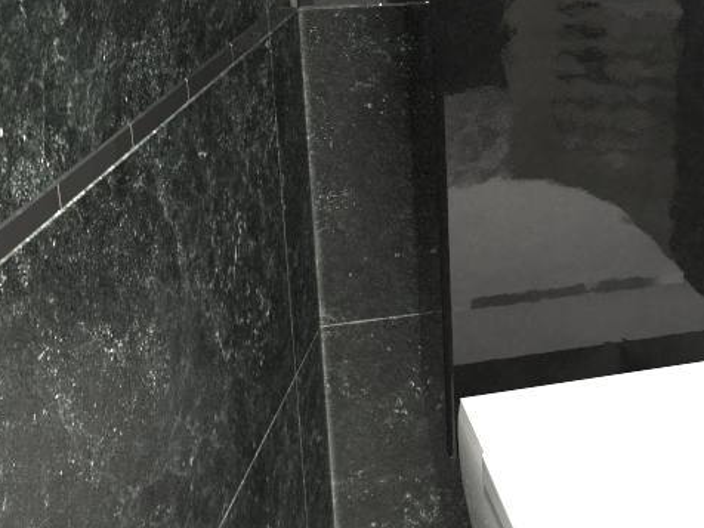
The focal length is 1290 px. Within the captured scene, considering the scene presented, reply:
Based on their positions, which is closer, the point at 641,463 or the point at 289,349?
the point at 641,463

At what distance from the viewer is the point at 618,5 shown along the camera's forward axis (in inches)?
71.1

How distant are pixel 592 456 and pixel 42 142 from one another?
873 millimetres

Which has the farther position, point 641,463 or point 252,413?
point 252,413

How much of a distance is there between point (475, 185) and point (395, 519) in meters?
0.74

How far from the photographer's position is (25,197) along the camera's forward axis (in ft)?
3.72

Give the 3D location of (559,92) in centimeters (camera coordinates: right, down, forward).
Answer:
(29, -25, 184)

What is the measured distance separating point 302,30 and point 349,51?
8 cm

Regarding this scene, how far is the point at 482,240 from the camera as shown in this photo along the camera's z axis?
1.91 metres

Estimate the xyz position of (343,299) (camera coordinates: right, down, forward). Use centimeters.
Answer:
(-1, 6, 218)

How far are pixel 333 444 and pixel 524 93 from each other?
752 millimetres

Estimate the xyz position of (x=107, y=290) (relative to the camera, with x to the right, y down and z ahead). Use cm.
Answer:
(-22, 2, 131)

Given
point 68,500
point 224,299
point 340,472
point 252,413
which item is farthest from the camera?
point 340,472

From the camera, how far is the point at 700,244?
196 cm

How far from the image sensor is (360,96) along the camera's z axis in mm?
2060

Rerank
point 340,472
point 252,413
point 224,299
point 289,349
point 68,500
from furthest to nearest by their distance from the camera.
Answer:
point 340,472
point 289,349
point 252,413
point 224,299
point 68,500

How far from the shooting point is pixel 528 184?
6.20 ft

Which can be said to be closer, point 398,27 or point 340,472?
point 398,27

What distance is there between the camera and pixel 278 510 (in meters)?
1.96

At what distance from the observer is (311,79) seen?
2.04 metres

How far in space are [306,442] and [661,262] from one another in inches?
24.5

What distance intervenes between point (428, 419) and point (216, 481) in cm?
69

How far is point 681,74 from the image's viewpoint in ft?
6.09
